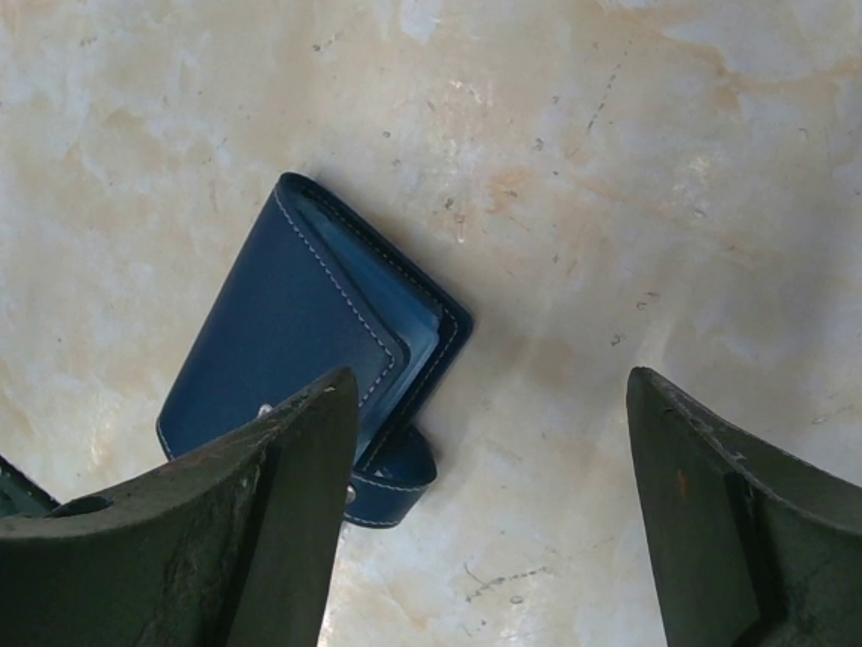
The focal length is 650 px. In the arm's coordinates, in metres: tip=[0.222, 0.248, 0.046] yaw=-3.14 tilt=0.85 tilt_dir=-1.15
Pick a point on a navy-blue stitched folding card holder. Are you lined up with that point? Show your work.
Navy-blue stitched folding card holder: pixel (326, 304)
Spot straight below the gripper: (546, 355)
Gap right in the picture ~ -0.053 m
Gap up in the picture ~ 0.014 m
Picture right, in the arm's axes = (cos(yaw), sin(yaw)) = (cos(-3.14), sin(-3.14)) = (-1.000, -0.002)
Picture up, in the arm's axes = (-sin(yaw), cos(yaw)) = (0.002, -1.000)
Move = gap right * picture right + gap up * picture up = -0.053 * (-1.000, -0.002) + 0.014 * (0.002, -1.000) = (0.053, -0.014) m
Target = tip + move = (0.222, 0.248) + (0.053, -0.014) = (0.275, 0.234) m
Length of the move = sqrt(0.053**2 + (-0.014)**2) = 0.055 m
Lined up (within 0.02 m)? 0.055 >= 0.02, so no
